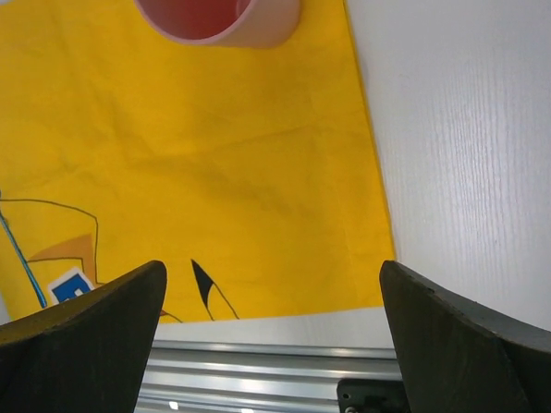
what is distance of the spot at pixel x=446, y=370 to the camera 9.1 centimetres
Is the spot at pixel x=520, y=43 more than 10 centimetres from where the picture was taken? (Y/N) Y
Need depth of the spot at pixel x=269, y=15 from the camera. 23.1 centimetres
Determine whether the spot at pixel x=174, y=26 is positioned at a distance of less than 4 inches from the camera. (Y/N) N
